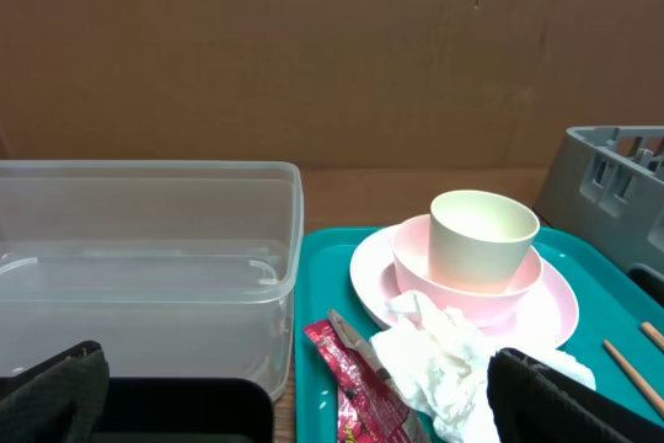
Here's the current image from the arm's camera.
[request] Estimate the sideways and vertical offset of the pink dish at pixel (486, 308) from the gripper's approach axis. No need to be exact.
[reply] right by 14 centimetres, down by 11 centimetres
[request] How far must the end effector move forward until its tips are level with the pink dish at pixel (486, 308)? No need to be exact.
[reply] 16 centimetres
